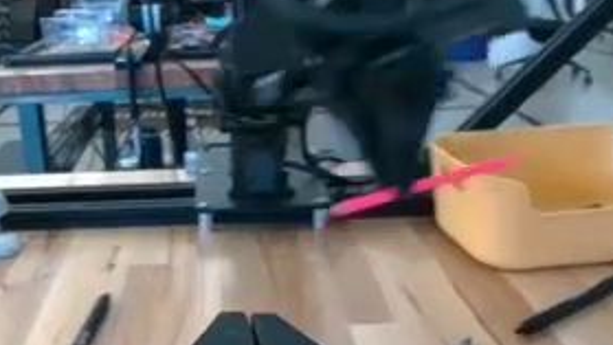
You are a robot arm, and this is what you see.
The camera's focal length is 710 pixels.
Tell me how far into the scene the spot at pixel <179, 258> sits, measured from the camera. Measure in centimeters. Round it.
About 60 cm.
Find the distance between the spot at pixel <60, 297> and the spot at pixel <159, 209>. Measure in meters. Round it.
About 0.17 m.
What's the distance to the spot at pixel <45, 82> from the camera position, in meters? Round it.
About 1.65 m.
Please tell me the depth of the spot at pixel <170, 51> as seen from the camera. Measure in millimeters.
About 1732 mm.
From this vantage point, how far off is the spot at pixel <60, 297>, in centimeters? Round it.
About 53 cm.
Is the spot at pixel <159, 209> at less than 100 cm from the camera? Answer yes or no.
Yes.
